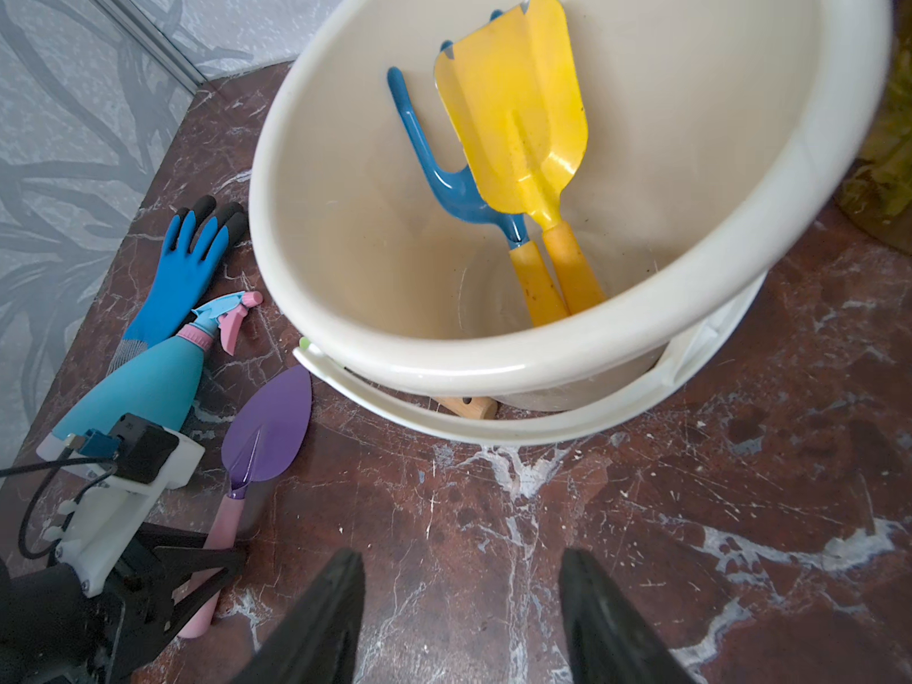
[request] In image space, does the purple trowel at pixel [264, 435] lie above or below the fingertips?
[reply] The purple trowel at pixel [264, 435] appears above the fingertips in the frame.
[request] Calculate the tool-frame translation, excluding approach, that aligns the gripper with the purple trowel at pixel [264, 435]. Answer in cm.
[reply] Go 16.9 centimeters left and 12.5 centimeters down.
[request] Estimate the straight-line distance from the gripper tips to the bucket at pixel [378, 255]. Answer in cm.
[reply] 17.1 centimeters, roughly.
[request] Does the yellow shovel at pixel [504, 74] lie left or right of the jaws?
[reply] Right.
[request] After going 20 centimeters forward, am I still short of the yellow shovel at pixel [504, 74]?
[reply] No.
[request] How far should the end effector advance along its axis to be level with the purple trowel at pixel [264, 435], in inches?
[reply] That'd be 7.9 inches.
